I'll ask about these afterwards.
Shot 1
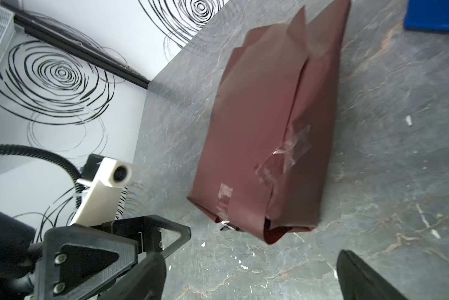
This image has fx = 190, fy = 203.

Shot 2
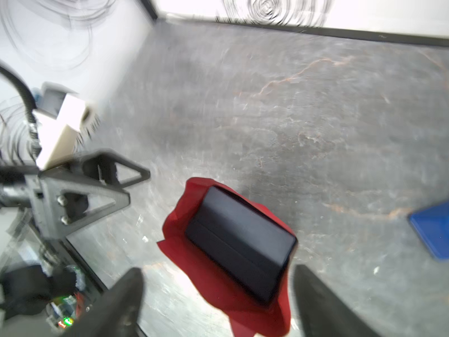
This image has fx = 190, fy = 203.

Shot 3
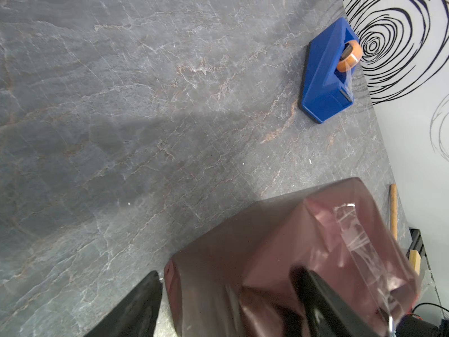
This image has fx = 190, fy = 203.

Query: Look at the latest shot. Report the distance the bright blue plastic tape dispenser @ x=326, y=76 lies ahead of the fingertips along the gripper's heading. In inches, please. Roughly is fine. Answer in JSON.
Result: {"value_in": 11}
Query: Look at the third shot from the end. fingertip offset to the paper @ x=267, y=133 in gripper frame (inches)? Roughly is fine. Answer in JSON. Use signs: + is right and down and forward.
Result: {"right_in": 1, "down_in": -1, "forward_in": 4}
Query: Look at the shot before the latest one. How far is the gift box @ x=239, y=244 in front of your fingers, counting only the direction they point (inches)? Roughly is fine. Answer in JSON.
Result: {"value_in": 4}
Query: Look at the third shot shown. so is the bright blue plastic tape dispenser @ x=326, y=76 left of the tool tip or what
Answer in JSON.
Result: {"value": false}
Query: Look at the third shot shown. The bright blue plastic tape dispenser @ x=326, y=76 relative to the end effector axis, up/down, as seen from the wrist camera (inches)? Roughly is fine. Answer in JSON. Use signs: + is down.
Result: {"down_in": -3}
